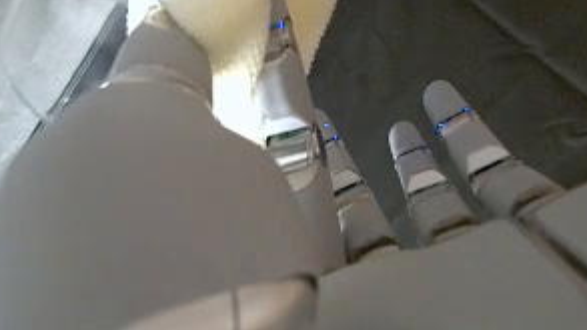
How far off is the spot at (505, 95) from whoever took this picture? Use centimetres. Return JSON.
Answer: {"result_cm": 44.2}
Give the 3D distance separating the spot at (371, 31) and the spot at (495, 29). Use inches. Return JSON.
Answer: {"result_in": 5.7}
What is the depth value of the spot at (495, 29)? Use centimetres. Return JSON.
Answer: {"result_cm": 45.7}
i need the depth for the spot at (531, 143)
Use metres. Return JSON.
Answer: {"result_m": 0.423}
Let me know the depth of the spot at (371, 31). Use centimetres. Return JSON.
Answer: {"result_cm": 53.9}
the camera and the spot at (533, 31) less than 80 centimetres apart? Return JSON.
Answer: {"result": true}
